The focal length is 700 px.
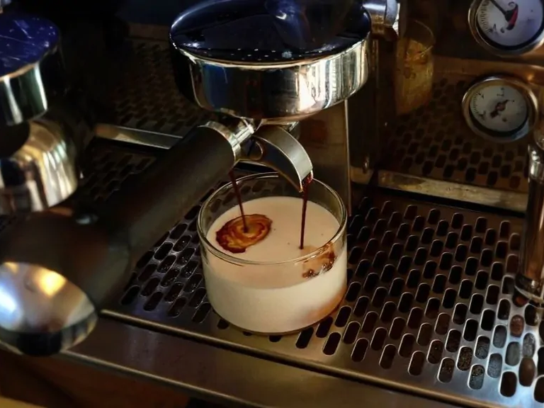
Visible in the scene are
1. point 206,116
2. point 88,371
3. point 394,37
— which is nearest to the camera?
point 394,37

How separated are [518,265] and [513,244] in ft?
0.11

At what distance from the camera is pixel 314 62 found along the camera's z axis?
339mm

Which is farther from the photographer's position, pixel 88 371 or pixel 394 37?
pixel 88 371

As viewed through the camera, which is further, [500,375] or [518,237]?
[518,237]

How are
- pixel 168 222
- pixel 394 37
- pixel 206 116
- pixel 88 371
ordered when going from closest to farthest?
pixel 168 222, pixel 394 37, pixel 88 371, pixel 206 116

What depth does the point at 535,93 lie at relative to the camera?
390 millimetres

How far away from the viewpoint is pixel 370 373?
43 cm

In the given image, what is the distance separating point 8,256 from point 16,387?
1.00 ft

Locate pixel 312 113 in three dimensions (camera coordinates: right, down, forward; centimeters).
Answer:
(2, -5, 36)

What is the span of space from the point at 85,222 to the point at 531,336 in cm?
30

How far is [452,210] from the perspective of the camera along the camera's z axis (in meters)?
0.56

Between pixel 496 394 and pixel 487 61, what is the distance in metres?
0.19

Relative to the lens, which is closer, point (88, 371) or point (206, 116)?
point (88, 371)

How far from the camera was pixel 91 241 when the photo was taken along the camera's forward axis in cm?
28

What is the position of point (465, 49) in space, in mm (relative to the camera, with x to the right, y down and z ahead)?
(110, -87, 391)

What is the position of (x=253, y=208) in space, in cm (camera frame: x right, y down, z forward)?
(-1, 0, 51)

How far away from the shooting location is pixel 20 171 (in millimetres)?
351

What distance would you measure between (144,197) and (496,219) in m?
0.34

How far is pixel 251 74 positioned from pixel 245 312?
0.58 feet

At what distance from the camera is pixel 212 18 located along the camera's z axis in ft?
1.26

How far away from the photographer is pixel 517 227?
0.54 metres

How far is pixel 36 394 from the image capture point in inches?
21.0
